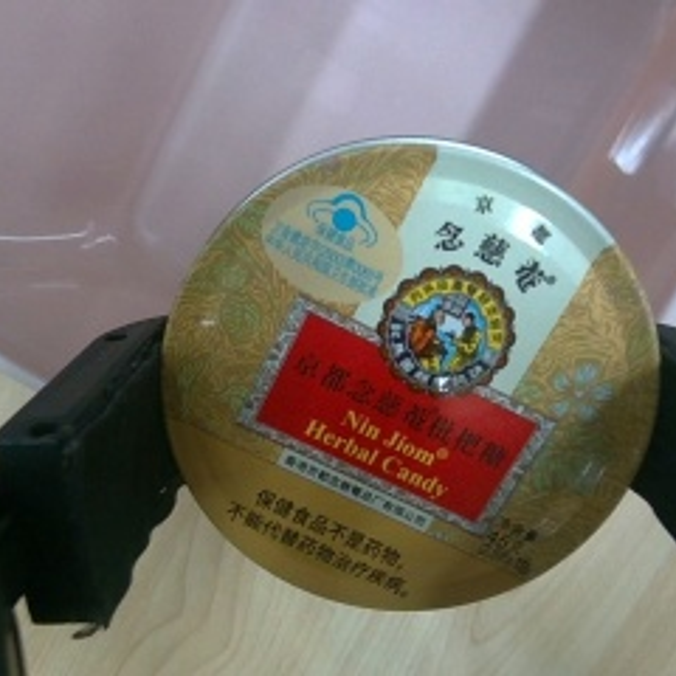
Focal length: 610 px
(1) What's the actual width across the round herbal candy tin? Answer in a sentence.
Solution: The span of the round herbal candy tin from edge to edge is 6.8cm.
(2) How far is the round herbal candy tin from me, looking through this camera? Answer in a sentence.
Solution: The round herbal candy tin appears at a camera distance of 8.2cm.
